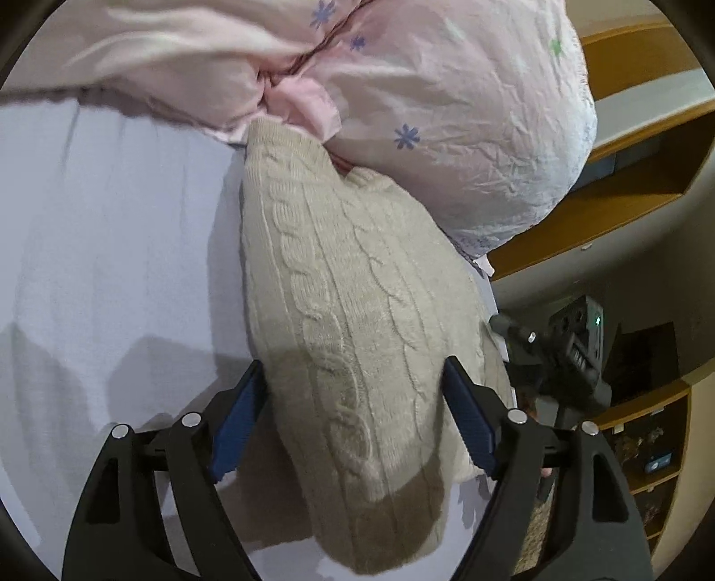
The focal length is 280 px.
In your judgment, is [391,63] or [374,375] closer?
[374,375]

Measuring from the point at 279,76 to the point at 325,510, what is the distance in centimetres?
26.0

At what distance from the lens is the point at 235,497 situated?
0.299 feet

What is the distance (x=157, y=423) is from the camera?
8.0 cm

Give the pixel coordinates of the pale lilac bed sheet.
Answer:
[98, 250]

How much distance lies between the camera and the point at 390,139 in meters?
0.202

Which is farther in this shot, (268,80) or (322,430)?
(268,80)

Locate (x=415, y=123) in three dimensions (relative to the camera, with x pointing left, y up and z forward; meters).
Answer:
(-0.048, 0.140, 0.188)

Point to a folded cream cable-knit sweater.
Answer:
(349, 313)

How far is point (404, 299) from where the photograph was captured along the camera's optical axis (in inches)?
4.76

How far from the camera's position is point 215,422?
7.4 cm

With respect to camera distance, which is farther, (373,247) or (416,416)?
(373,247)

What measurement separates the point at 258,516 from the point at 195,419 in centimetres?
6.7

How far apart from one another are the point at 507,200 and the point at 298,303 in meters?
0.306

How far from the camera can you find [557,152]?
0.737ft

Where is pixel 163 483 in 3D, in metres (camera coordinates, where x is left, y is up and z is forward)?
(0.076, -0.074, 0.071)

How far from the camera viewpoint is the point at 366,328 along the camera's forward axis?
4.20 inches

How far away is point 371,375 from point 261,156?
0.130 meters

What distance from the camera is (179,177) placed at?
11.6 cm
